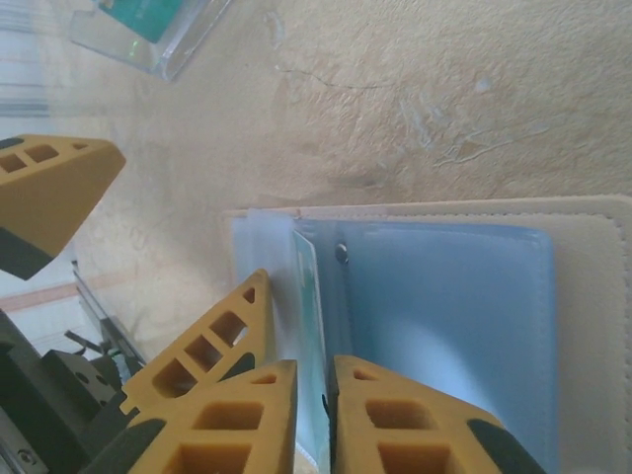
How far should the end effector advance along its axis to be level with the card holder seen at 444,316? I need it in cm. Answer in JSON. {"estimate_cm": 1.2}
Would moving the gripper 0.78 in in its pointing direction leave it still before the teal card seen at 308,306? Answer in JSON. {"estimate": true}
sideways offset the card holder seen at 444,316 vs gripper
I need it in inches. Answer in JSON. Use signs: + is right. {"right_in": 1.3}
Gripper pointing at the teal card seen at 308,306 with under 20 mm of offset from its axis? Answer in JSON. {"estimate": true}
